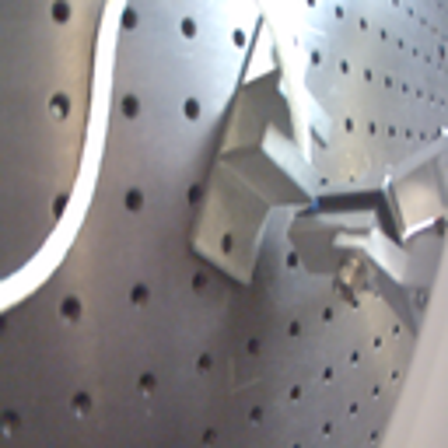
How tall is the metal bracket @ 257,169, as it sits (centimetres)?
2.8 centimetres.
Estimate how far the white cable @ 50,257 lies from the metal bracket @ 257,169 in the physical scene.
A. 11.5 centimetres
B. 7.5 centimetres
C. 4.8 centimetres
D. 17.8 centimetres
B. 7.5 centimetres
